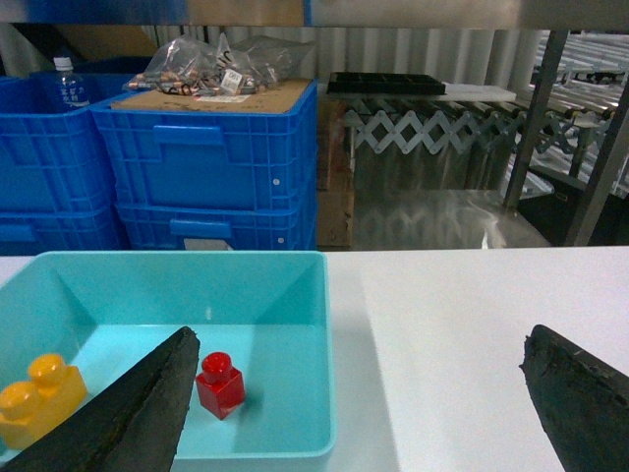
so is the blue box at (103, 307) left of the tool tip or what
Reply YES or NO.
YES
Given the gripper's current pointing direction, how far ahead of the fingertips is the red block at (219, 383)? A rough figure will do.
Approx. 17 cm.
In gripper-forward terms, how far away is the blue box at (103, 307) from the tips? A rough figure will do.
28 cm or so.
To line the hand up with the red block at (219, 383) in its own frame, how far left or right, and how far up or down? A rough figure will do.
The gripper should go 10 cm left and 21 cm down.
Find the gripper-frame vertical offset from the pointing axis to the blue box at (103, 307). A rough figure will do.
For the arm to point straight at the blue box at (103, 307), its up/down shift in the gripper's frame is 22 cm down.
